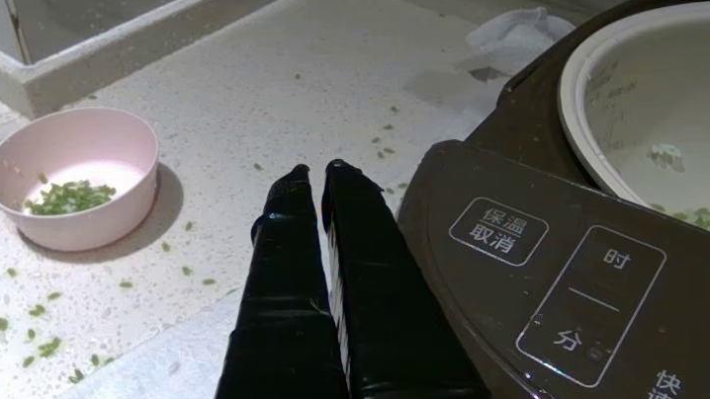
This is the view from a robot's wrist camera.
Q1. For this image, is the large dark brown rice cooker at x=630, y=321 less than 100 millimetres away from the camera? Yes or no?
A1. no

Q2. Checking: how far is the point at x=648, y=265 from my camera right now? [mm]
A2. 165 millimetres

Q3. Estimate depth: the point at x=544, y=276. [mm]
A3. 164 millimetres

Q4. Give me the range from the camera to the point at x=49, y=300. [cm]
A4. 37.6 centimetres

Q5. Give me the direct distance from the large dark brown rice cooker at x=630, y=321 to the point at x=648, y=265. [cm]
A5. 1.8 centimetres

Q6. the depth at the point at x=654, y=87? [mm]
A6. 356 millimetres

